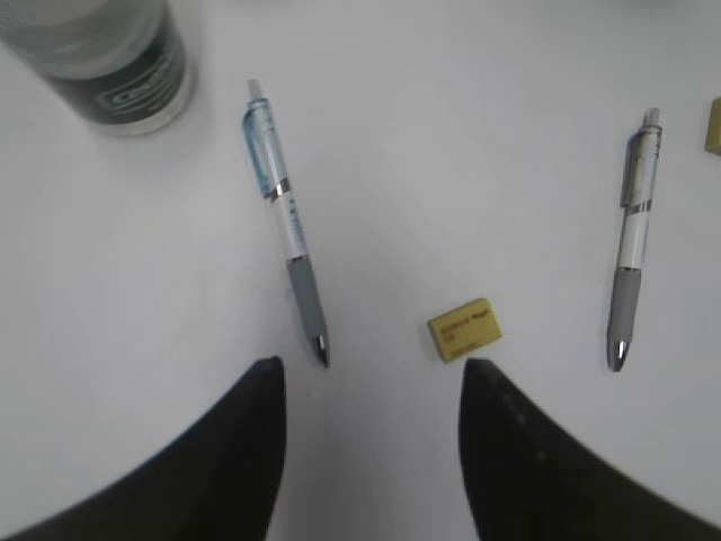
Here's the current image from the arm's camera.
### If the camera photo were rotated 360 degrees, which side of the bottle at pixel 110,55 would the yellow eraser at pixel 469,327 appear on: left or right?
Right

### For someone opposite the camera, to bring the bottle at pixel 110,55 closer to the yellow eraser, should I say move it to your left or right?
Left

